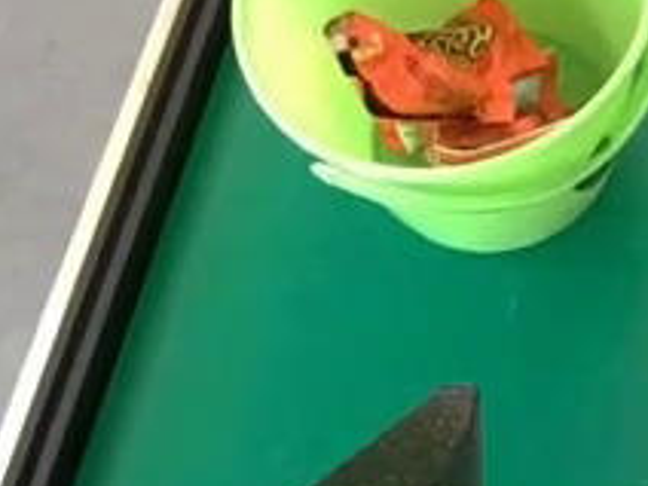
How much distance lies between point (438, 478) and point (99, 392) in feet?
1.253

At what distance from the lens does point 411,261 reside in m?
0.427

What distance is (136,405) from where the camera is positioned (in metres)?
0.442

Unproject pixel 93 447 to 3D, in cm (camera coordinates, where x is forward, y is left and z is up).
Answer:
(44.1, 9.3, -8.6)

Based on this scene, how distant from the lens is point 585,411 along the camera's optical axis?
15.00 inches

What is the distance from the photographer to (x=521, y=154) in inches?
11.94

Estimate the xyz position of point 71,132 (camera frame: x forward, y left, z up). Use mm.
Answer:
(1593, 364, 164)

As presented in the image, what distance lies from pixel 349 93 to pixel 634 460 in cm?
18.3

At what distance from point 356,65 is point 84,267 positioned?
0.152m

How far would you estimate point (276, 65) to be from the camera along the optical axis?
1.201 feet

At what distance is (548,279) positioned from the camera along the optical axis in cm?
40.5

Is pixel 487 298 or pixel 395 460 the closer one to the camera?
pixel 395 460

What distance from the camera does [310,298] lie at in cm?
43.5

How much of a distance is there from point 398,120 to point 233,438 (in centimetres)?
14.8

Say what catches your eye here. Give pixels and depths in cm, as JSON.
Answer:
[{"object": "lime green basket", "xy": [450, 19], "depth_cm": 42.1}]

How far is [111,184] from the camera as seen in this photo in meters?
0.471

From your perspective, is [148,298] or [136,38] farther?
[136,38]

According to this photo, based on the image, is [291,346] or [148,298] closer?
[291,346]
